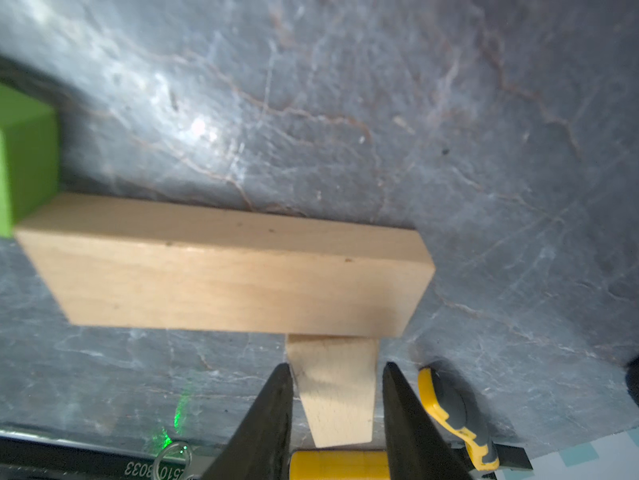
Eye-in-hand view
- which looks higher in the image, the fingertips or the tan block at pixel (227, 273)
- The tan block at pixel (227, 273).
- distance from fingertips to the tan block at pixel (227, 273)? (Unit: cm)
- About 5.9cm.
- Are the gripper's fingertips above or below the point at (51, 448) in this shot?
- Above.
